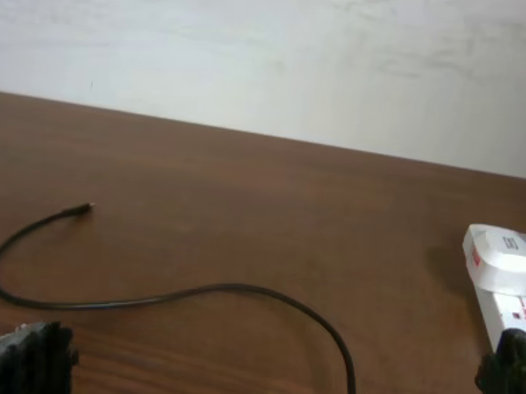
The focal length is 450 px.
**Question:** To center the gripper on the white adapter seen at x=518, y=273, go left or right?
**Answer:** Right.

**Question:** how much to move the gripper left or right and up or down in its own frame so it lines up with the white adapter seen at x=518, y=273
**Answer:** 17.6 centimetres to the right and 13.1 centimetres down.

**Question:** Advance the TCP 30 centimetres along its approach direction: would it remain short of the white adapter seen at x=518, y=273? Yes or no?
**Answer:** No.

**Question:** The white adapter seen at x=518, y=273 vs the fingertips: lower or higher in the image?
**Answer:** Higher.

